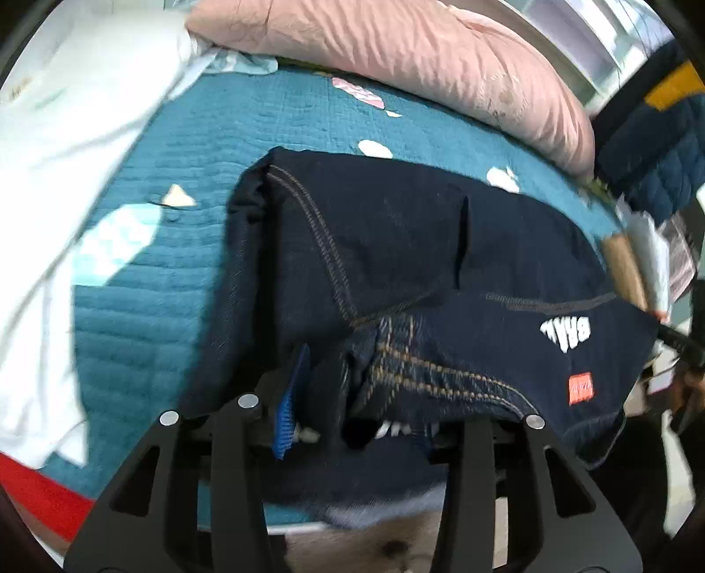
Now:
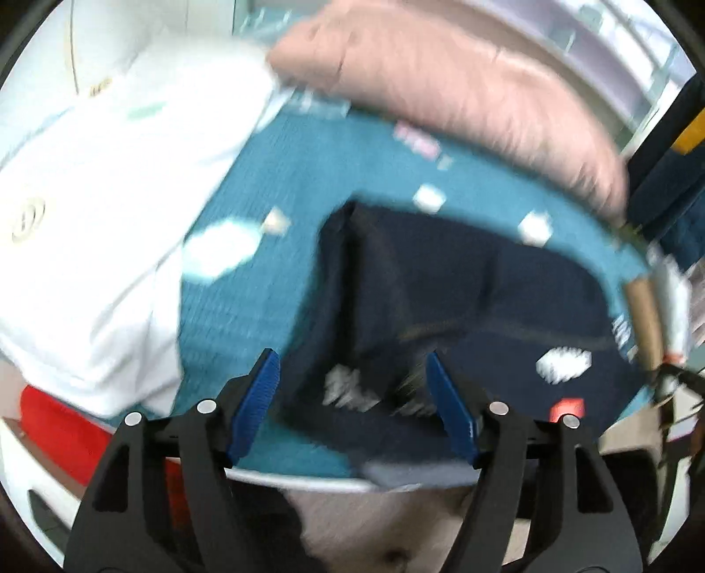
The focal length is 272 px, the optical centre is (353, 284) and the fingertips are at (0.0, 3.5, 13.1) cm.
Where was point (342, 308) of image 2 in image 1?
[257, 304]
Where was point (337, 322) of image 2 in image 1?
[252, 323]
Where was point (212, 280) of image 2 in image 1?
[102, 287]
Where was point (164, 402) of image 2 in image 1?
[74, 448]
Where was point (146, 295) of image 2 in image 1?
[38, 316]
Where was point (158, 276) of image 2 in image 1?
[49, 289]
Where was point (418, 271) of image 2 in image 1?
[361, 237]
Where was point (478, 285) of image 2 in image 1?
[446, 248]
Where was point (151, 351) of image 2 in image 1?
[49, 386]
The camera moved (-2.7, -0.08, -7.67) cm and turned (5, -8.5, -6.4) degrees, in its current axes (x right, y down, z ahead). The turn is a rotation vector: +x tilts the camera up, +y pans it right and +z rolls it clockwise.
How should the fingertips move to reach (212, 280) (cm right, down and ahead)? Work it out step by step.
In image 1: (102, 287)
Lens distortion: too large to triangulate
Depth by eye ≈ 24.4 cm
Right of the camera ≈ -13.9 cm
Down from the camera ≈ -0.4 cm
Offset = (right, down, depth) − fingertips = (-13.9, -0.4, 24.4) − (0.0, 3.5, 13.1) = (-13.9, -3.9, 11.3) cm
Would closing now pinch that exact spot? no
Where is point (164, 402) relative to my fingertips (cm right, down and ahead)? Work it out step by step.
In image 1: (74, 448)
Lens distortion: too large to triangulate
Depth by eye ≈ 17.2 cm
Right of the camera ≈ -15.9 cm
Down from the camera ≈ 9.9 cm
Offset = (right, down, depth) − fingertips = (-15.9, 9.9, 17.2) − (0.0, 3.5, 13.1) = (-15.9, 6.4, 4.1) cm
Would closing now pinch that exact spot? no
